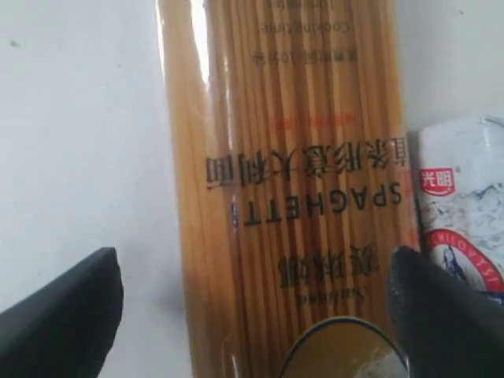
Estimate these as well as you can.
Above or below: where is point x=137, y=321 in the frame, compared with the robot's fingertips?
In the frame, point x=137, y=321 is below the robot's fingertips.

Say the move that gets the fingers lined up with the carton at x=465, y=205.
You point straight at the carton at x=465, y=205 after moving 7.2 cm right and 1.3 cm up.

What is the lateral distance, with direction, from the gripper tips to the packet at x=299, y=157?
I need to move sideways to line up with the packet at x=299, y=157, and the move is 1.4 cm right.

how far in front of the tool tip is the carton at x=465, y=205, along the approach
The along-axis distance from the fingertips to the carton at x=465, y=205 works out to 2.2 cm.

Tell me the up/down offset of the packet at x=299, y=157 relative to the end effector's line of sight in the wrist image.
From the hand camera's perspective, the packet at x=299, y=157 is offset from the gripper centerline by 3.1 cm up.

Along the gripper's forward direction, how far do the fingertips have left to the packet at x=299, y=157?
The approach-axis offset between the TCP and the packet at x=299, y=157 is 2.0 cm.

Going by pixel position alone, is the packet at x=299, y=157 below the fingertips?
No.

